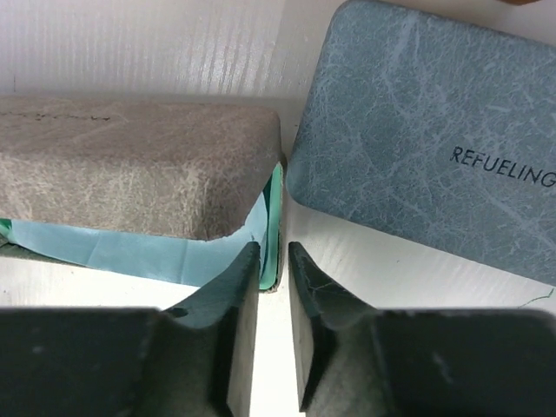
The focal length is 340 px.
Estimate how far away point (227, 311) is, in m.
0.075
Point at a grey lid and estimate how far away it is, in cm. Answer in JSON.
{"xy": [153, 168], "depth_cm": 6.7}
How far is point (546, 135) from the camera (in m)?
0.095
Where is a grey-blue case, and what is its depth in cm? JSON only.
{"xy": [426, 143], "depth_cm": 10.2}
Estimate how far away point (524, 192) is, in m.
0.102
